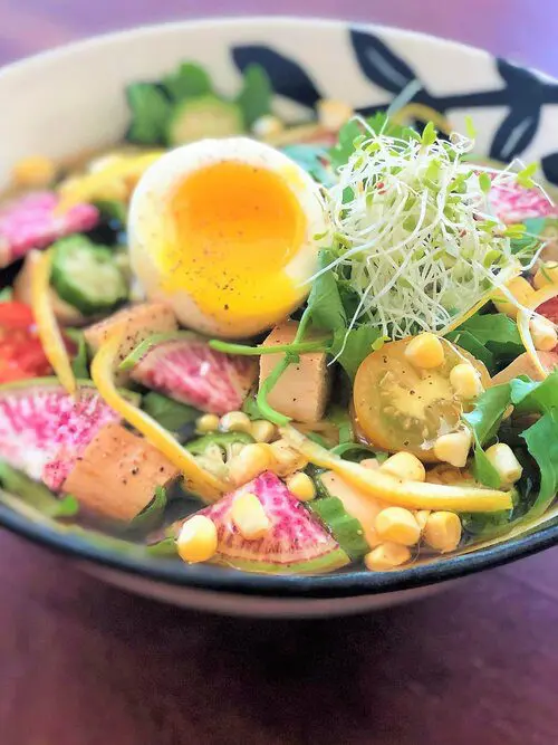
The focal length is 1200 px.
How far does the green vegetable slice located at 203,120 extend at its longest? approximately 0.9 inches
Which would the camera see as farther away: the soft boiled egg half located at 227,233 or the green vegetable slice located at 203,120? the green vegetable slice
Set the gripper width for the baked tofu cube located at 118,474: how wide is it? approximately 0.8 inches
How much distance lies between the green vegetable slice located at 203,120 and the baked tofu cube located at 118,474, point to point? approximately 5.3 inches
